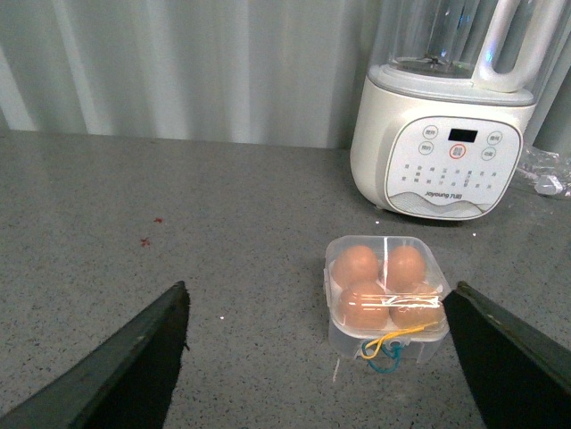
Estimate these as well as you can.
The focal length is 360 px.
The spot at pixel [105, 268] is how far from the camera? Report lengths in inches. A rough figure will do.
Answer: The spot at pixel [105, 268] sits about 15 inches away.
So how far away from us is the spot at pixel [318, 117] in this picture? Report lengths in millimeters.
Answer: 667 millimeters from the camera.
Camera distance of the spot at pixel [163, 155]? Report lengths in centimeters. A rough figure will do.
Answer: The spot at pixel [163, 155] sits about 65 centimeters away.
